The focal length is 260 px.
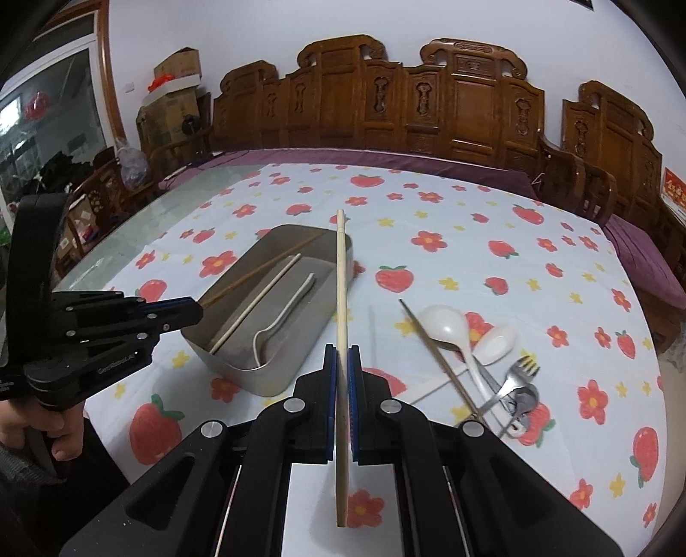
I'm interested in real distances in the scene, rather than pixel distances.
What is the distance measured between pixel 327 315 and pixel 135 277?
407 mm

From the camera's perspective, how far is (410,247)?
1.260 ft

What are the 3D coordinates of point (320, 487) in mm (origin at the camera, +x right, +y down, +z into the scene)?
(-17, 159, 168)

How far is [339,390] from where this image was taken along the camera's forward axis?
0.108 m

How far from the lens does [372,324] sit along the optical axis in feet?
0.943

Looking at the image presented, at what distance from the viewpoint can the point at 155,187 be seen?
136.1 cm

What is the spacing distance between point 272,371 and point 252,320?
108 mm

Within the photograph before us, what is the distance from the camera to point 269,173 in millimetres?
708

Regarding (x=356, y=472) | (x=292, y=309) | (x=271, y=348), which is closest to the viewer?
(x=356, y=472)

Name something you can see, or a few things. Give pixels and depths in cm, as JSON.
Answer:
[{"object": "metal spoon", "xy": [523, 396], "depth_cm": 19.2}, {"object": "light wooden chopstick", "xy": [341, 291], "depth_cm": 14.3}]

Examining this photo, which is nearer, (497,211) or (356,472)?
(356,472)

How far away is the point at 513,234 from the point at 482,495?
47.5cm

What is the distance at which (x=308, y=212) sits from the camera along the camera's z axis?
1.609ft

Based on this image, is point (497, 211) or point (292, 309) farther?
point (497, 211)

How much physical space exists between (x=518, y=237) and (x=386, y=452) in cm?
46.5

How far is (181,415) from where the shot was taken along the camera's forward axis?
21.3cm

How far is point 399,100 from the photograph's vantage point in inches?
40.34

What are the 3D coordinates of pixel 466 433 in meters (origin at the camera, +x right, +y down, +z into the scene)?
(0.036, 0.042, 0.063)
